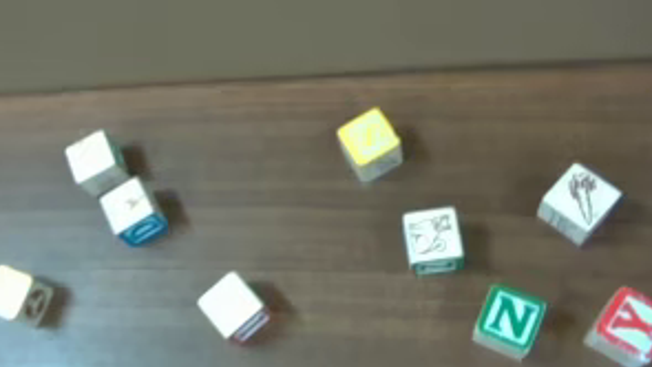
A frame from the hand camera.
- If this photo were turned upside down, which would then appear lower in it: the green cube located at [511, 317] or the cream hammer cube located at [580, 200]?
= the cream hammer cube
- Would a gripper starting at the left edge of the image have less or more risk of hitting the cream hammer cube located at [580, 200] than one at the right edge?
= less
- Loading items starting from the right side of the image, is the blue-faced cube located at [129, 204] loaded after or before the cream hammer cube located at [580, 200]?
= after
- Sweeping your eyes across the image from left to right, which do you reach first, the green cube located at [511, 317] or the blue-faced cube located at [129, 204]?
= the blue-faced cube
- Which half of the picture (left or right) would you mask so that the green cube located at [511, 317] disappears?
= right
